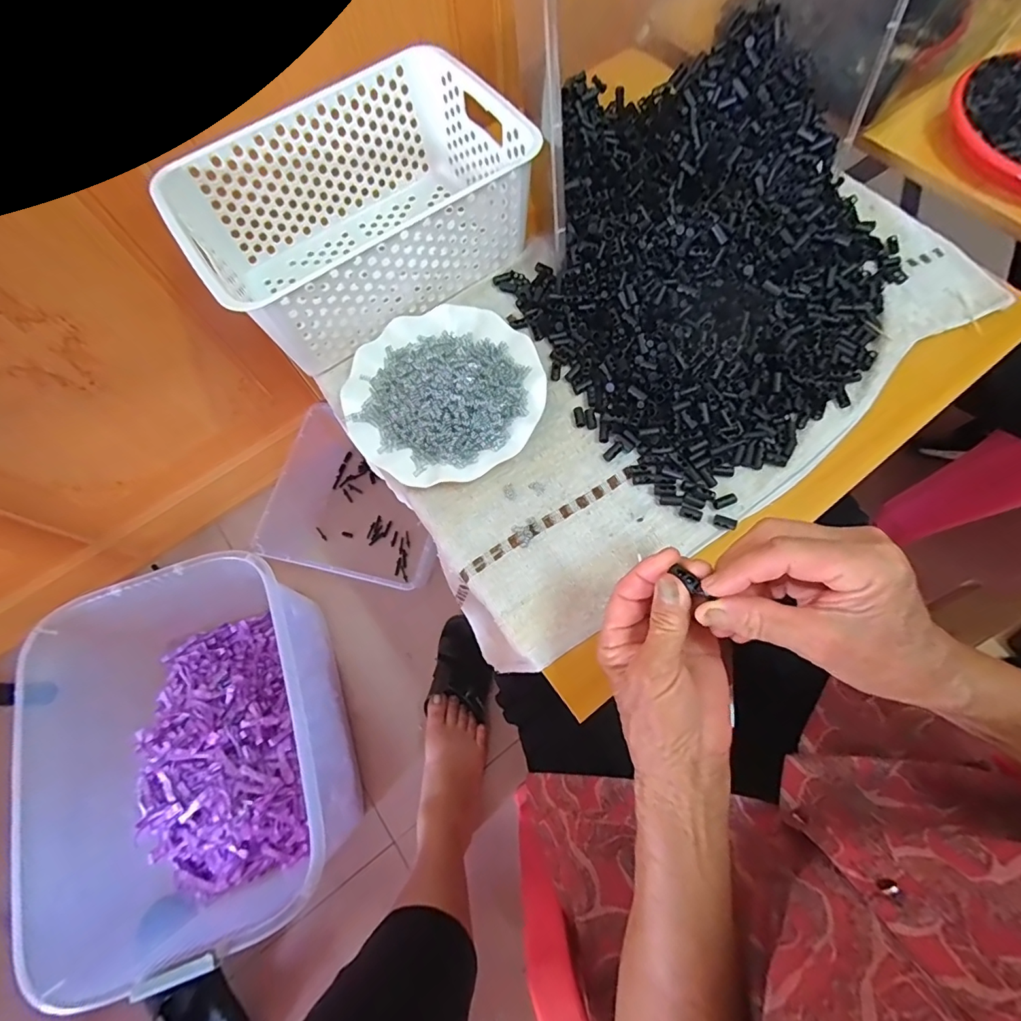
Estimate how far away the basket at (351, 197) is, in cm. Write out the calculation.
Edge pixels: (210, 294), (522, 113)
Real size ≈ 35.9 cm
Apparent size = √((522 − 210)² + (294 − 113)²) = 361 px
Focal length ≈ 480 px
Distance = focal length × real size ÷ apparent size = 480 × 35.9 ÷ 361 = 47.7 cm
